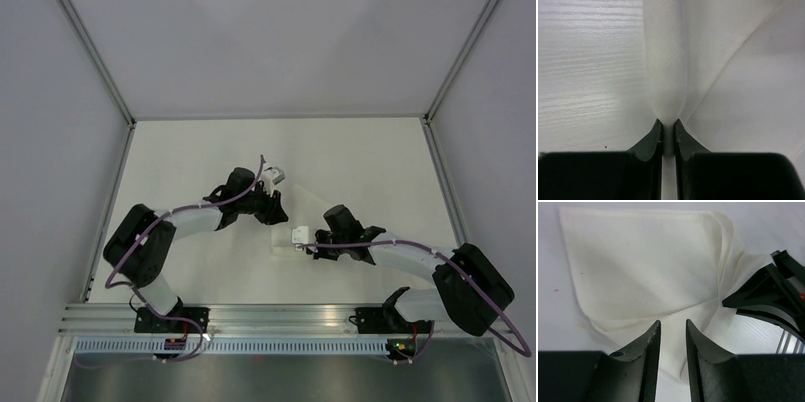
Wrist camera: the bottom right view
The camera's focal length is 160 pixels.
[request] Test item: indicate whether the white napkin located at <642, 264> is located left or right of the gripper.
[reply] Left
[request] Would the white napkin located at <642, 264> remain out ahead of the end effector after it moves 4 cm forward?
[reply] Yes
